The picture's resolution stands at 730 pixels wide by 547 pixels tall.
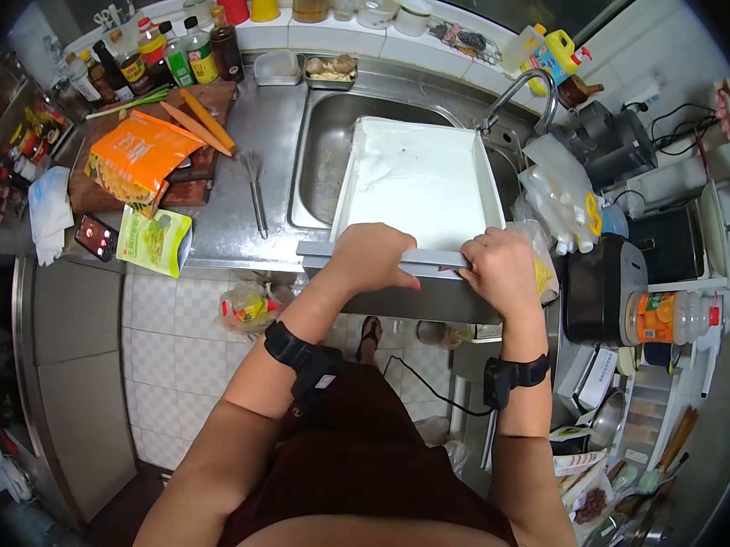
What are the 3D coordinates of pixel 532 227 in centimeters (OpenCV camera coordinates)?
(46.8, -13.1, 67.9)

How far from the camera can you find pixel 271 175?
552 mm

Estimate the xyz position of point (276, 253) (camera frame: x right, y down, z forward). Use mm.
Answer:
(-175, -39, 540)

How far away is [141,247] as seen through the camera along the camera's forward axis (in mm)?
468

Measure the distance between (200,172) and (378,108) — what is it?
540 millimetres

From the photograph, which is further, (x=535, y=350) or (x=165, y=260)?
(x=165, y=260)

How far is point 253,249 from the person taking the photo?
0.53m

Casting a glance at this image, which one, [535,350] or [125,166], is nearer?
[535,350]

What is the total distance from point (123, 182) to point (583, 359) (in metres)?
1.25

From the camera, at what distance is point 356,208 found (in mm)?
573

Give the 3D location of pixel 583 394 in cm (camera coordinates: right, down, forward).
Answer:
(59.3, 32.0, 53.5)

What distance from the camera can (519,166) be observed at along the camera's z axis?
27.75 inches

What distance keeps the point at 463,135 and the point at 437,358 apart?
1128 mm

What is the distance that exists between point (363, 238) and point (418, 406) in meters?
1.31

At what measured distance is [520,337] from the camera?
11.37 inches

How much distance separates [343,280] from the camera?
30.2 centimetres

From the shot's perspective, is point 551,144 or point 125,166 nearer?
point 125,166

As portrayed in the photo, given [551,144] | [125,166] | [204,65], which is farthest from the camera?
[551,144]

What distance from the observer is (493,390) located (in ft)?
0.94

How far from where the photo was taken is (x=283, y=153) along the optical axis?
567mm

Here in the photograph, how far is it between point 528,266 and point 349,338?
3.680 ft

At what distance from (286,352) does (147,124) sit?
627mm

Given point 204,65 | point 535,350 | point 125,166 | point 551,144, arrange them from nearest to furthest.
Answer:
1. point 535,350
2. point 125,166
3. point 204,65
4. point 551,144
